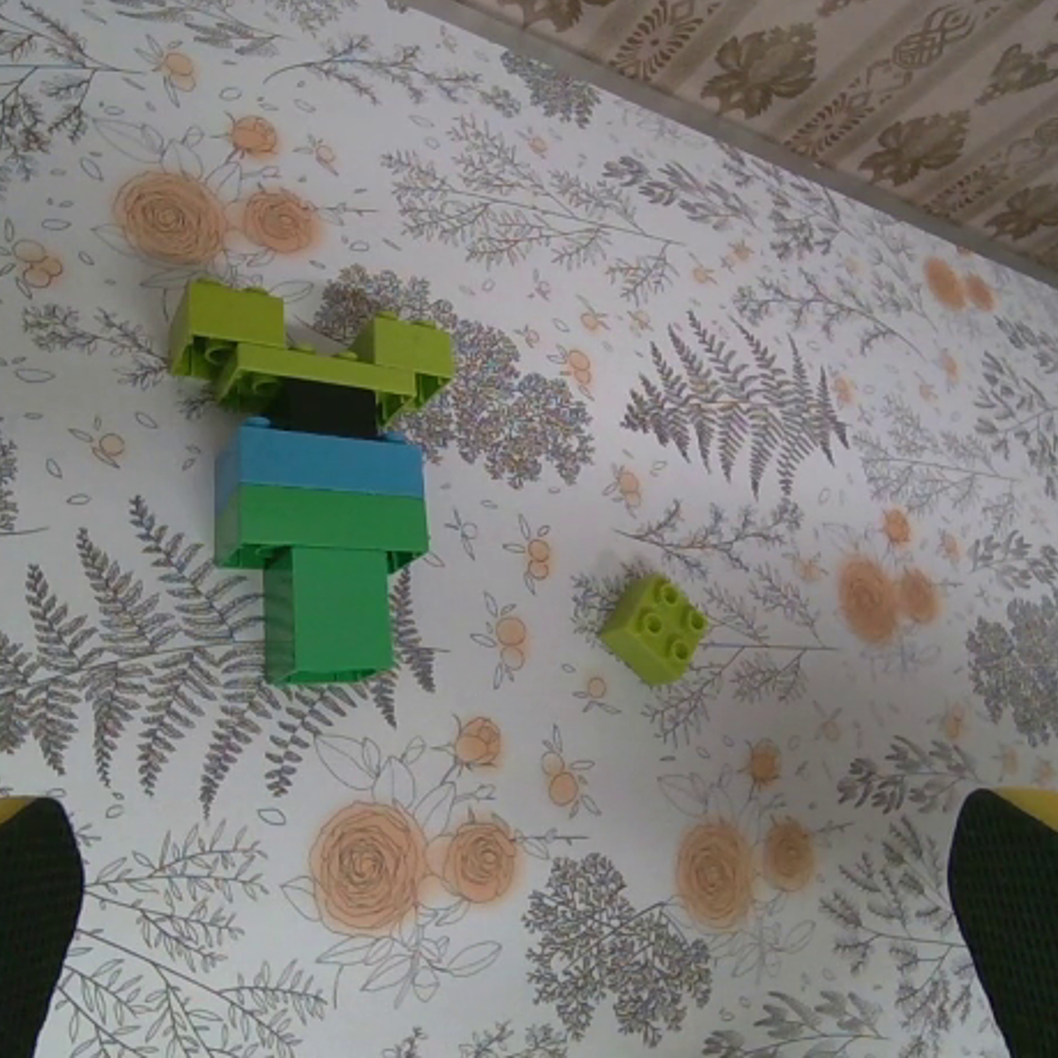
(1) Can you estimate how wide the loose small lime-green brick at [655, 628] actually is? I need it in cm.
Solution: 3.8 cm
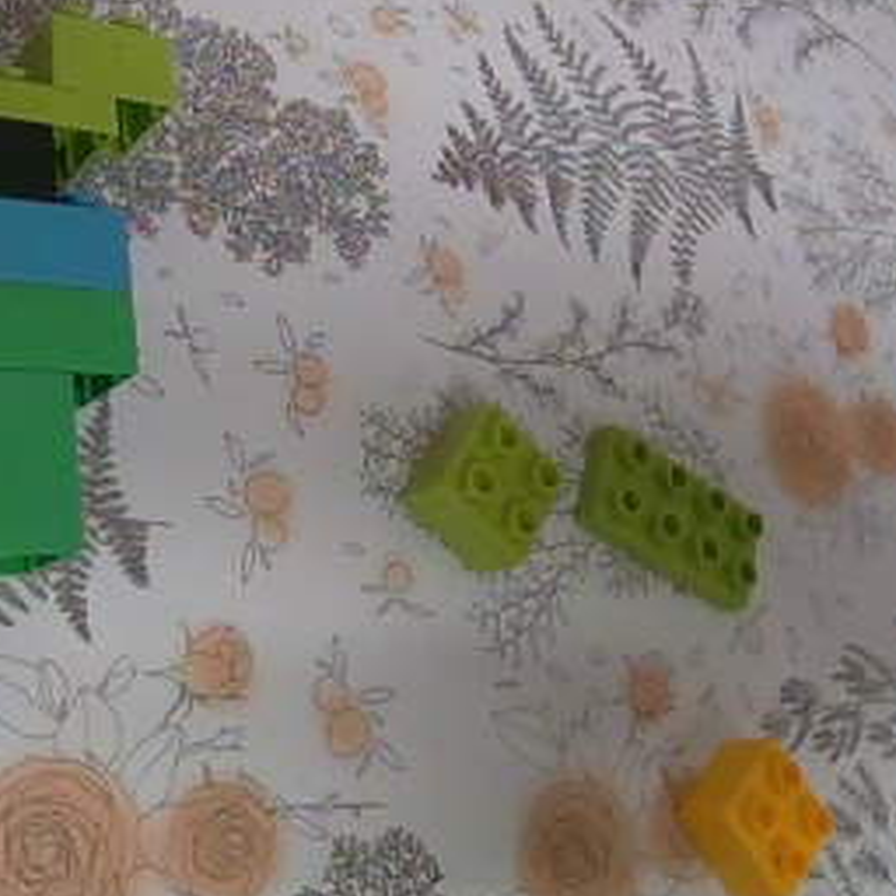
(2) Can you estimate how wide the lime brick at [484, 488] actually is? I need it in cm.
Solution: 3.6 cm
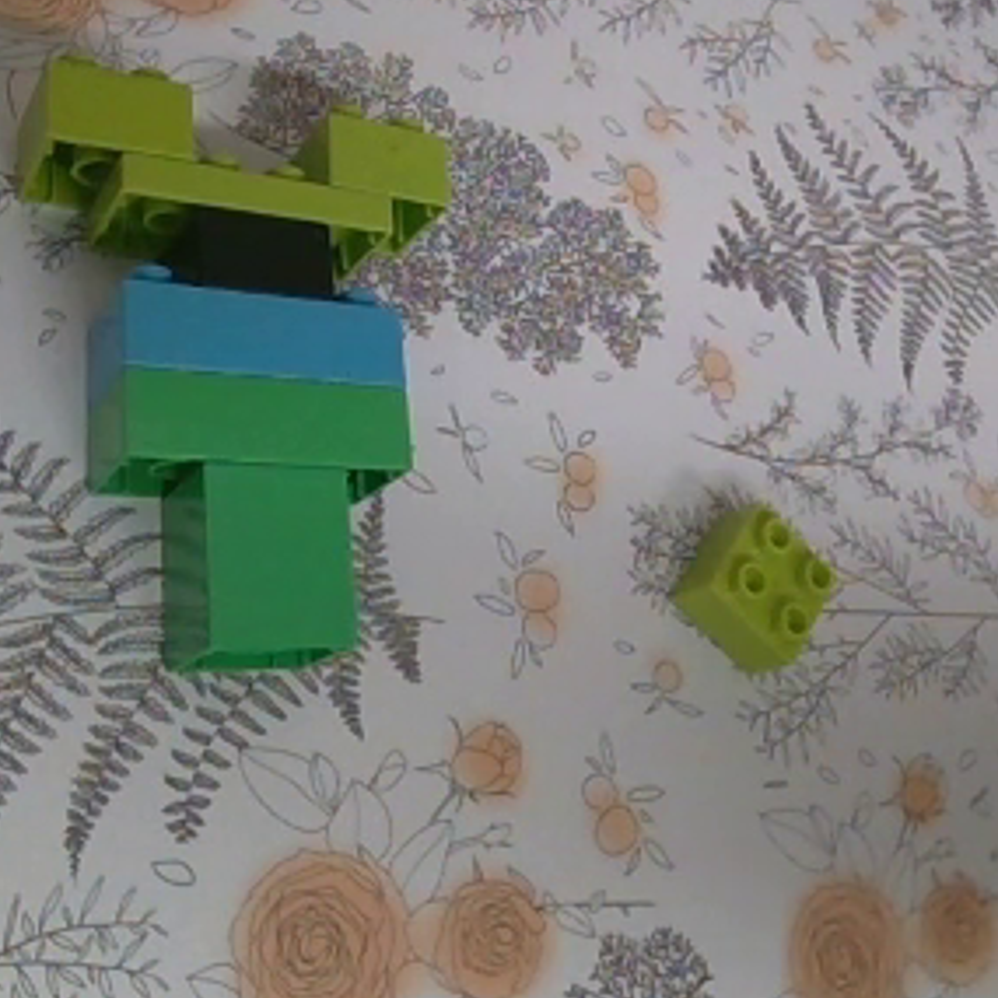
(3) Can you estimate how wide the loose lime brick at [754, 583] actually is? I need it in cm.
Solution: 3.8 cm
